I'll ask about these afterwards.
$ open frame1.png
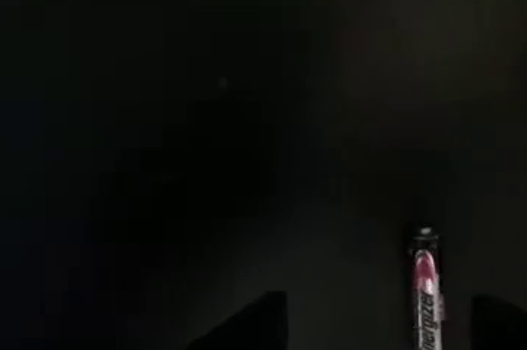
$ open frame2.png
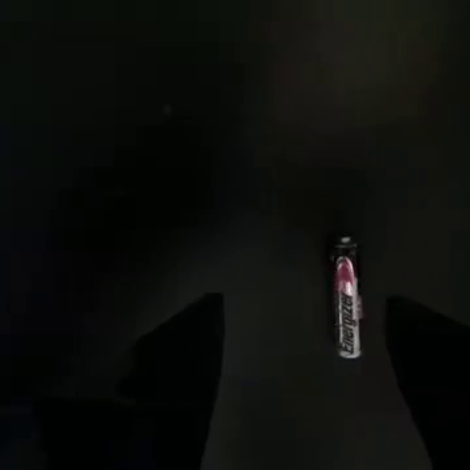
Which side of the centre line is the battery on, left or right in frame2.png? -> right
